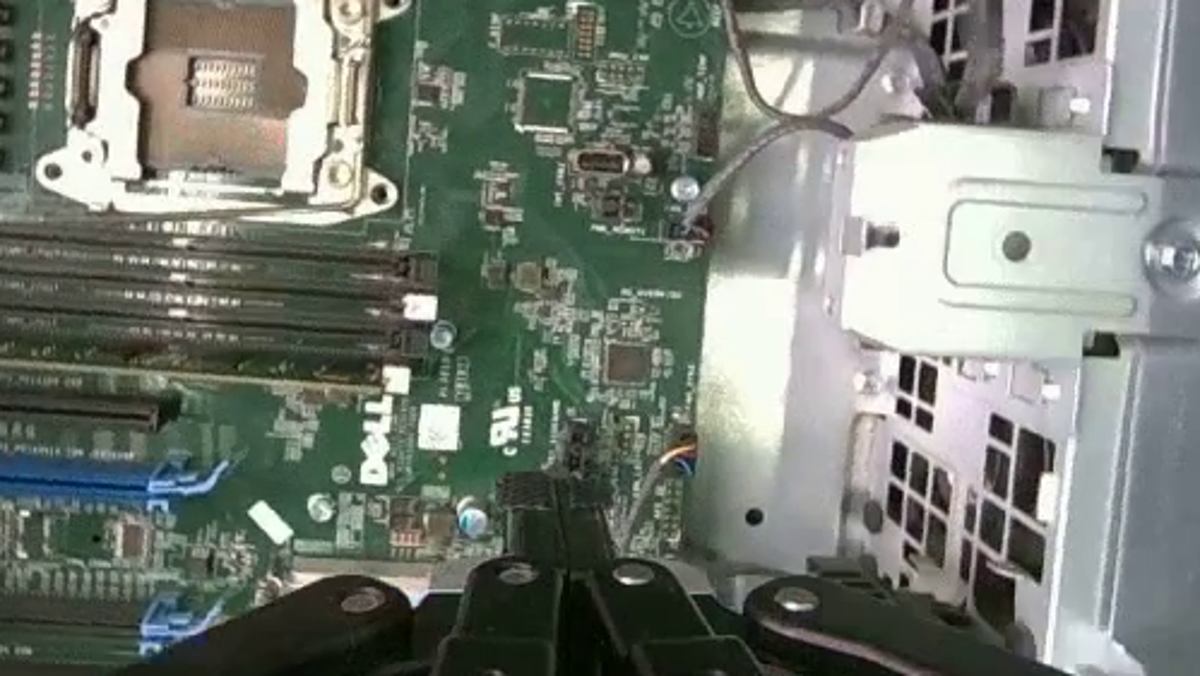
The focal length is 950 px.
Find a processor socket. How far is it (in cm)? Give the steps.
Location: (217, 82)
Endpoints: (69, 75), (369, 94)
Size in pixels = sqrt((369 - 69)^2 + (94 - 75)^2) = 301 px
Real size ≈ 8.5 cm
Distance from the camera = focal length * real size / size in pixels = 950 * 8.5 / 301 = 26.8 cm
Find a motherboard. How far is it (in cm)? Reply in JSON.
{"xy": [217, 200], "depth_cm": 27.0}
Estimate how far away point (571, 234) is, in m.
0.275
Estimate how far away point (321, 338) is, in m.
0.272
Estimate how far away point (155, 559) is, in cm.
27.6
